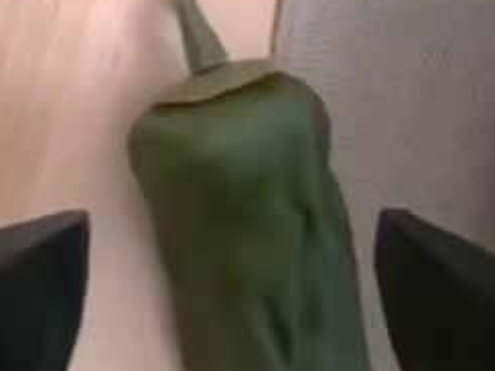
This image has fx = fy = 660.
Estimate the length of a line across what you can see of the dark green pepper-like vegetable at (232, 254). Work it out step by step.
Actual size ≈ 3.9 cm
Opposite edges: (166, 268), (350, 231)
Size in pixels = √((350 − 166)² + (268 − 231)²) = 188 px
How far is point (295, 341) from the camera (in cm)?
12.9
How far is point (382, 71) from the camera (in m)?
0.155
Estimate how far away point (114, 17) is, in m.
0.131
